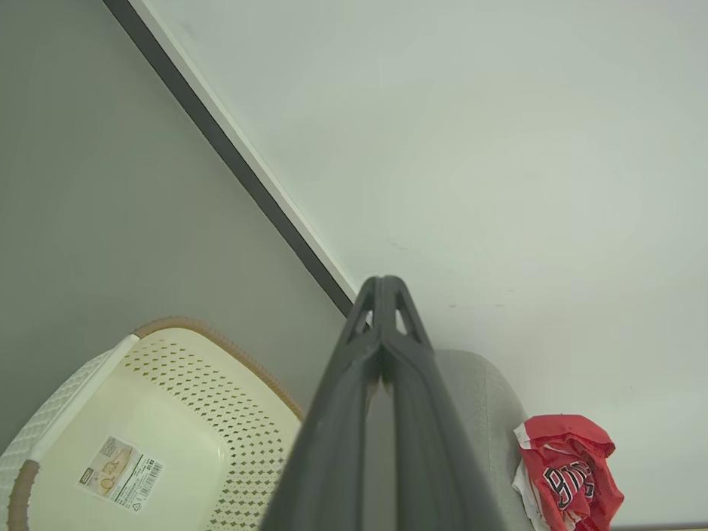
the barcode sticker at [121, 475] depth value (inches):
16
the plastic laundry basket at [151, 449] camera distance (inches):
18
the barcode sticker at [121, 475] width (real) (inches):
3
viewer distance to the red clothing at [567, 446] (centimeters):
56
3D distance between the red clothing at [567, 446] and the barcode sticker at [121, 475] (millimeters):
620
